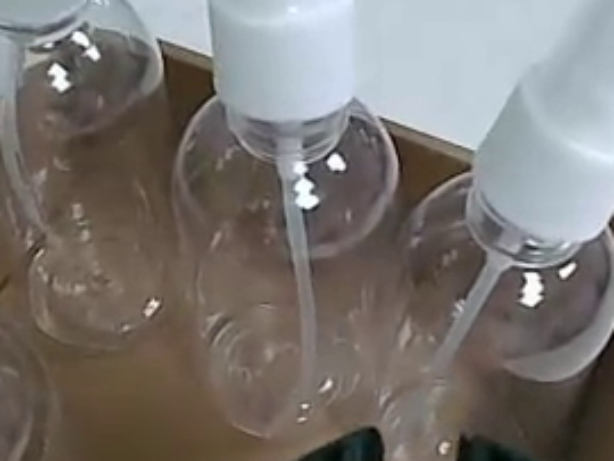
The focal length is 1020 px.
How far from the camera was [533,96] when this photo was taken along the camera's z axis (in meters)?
0.149

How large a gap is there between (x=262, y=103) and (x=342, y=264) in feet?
0.147

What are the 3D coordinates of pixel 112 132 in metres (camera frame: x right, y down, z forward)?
(-0.036, -0.018, 0.204)

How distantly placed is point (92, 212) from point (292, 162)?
2.59 inches

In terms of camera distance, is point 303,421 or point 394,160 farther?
point 303,421

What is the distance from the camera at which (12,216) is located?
0.228m

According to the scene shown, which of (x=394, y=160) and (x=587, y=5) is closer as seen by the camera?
(x=587, y=5)

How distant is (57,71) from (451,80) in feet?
0.489

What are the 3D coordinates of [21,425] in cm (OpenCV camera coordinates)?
(-4.3, 3.0, 16.2)

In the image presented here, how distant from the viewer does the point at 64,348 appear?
0.877ft

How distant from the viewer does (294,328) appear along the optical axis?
21.7 centimetres

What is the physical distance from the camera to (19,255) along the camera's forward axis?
249mm

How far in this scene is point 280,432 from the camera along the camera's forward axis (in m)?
0.251

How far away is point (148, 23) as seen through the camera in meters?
0.318

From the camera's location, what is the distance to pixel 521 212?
6.05 inches

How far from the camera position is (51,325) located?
0.869 ft

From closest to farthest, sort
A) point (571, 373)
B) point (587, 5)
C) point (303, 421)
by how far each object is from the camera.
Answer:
1. point (587, 5)
2. point (571, 373)
3. point (303, 421)

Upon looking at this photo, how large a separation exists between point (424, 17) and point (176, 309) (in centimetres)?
12.4

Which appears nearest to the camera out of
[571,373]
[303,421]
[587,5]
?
[587,5]

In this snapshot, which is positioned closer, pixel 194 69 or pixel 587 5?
pixel 587 5

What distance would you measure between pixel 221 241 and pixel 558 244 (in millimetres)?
67

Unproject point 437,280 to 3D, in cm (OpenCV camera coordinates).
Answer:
(2.4, 0.9, 18.4)

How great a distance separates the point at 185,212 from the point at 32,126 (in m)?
0.031
